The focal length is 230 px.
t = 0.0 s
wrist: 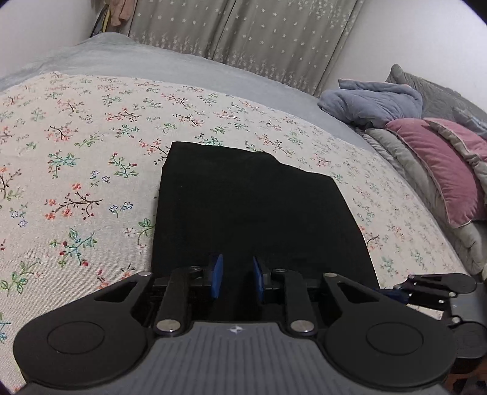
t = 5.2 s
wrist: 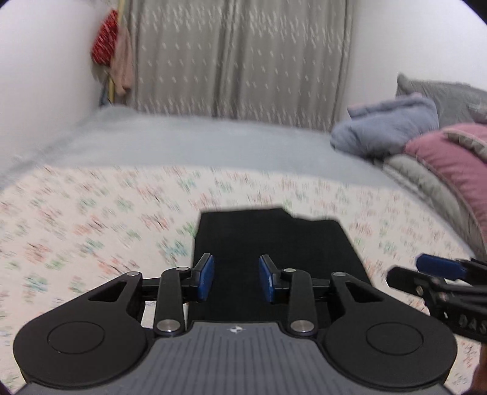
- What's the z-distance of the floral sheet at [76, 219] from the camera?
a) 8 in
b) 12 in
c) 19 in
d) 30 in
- b
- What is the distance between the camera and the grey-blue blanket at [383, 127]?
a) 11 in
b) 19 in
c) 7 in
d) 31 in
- d
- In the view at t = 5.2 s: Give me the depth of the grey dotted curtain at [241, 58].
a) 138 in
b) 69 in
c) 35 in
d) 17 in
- b
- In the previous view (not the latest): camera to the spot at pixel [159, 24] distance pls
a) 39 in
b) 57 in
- b
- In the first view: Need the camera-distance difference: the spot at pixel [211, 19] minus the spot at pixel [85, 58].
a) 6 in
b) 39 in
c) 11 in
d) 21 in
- b
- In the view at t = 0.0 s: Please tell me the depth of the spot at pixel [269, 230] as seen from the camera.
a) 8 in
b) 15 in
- a
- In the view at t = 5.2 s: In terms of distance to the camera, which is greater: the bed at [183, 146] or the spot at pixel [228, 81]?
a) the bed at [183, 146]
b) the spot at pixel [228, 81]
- b
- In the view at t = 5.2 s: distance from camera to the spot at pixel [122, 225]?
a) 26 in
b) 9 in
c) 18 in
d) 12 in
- d
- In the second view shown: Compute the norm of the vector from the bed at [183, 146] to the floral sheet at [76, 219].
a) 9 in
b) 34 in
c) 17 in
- c
